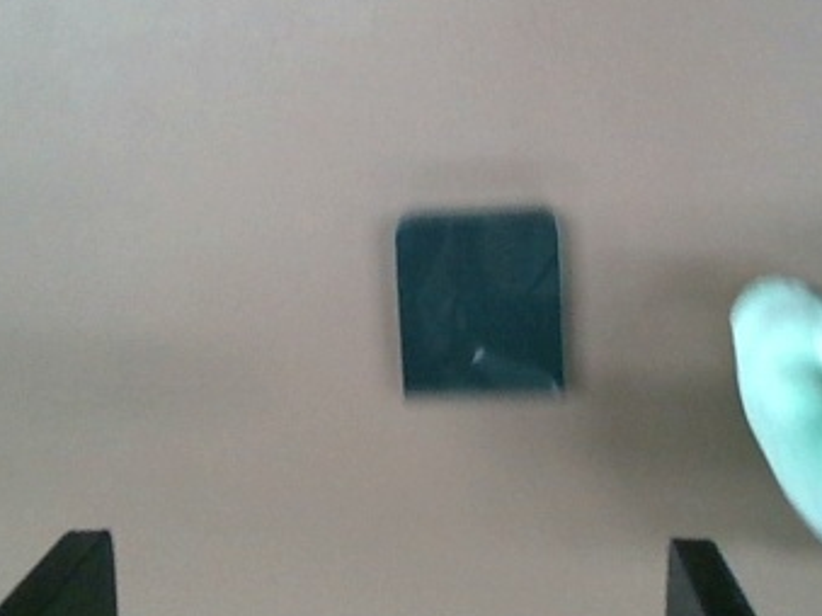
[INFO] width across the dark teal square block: 7 cm
